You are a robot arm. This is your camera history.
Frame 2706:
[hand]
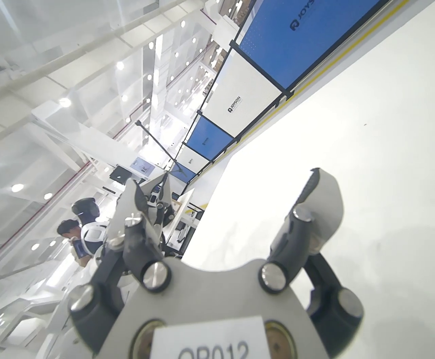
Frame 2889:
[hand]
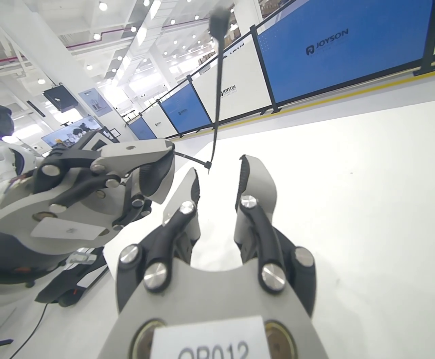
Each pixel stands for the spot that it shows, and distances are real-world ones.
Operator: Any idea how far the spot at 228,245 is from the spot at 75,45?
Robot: 26.6 ft
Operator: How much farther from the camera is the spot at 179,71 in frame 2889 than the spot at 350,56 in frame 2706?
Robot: 16.4 ft
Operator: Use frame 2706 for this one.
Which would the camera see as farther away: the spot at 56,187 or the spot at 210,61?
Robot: The spot at 210,61
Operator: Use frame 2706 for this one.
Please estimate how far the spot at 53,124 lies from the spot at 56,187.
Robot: 9.2 ft
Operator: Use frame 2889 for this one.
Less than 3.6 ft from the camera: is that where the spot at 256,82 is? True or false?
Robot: False
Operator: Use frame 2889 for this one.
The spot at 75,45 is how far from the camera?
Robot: 16.5 ft
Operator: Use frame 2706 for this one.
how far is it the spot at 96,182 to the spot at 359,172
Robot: 26.8 ft
